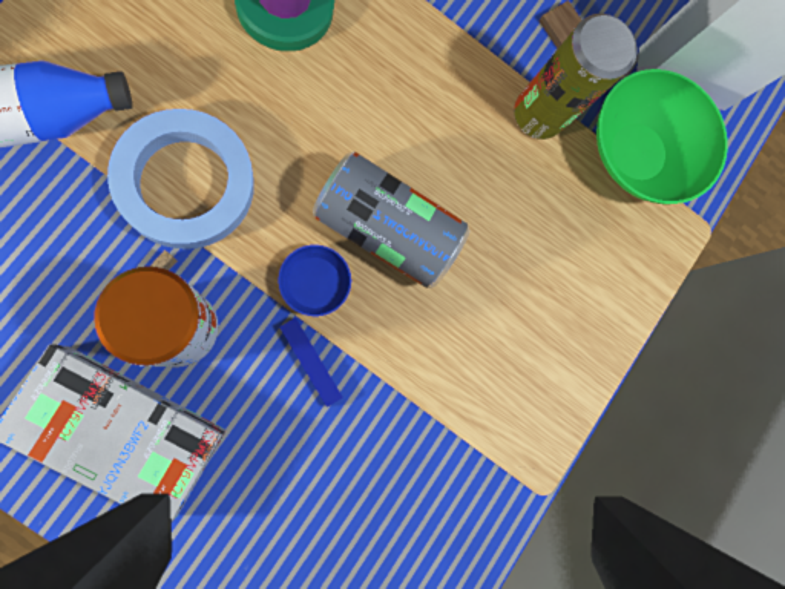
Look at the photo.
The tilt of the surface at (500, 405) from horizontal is 0 degrees.
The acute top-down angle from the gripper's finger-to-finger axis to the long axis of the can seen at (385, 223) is 30 degrees.
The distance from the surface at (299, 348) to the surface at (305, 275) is 0.06 meters.
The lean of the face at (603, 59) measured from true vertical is 90 degrees.
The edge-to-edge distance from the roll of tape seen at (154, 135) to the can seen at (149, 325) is 0.03 meters.
